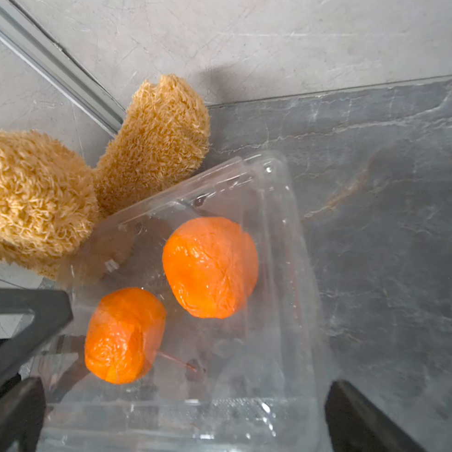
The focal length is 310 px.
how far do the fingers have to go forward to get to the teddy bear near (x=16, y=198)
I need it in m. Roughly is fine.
0.07 m

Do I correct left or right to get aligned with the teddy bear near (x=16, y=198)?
Left

